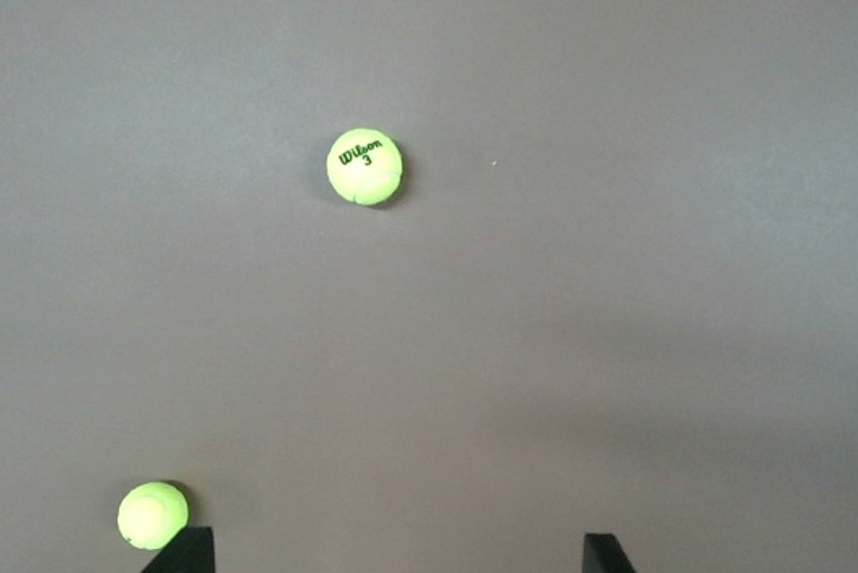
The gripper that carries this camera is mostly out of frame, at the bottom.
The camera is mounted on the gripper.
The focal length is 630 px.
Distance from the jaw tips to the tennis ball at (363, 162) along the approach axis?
Close to 40.9 cm.
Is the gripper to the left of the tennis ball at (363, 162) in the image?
No.
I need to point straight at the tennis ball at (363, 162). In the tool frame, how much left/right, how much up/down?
Go 5.7 cm left and 17.8 cm up.
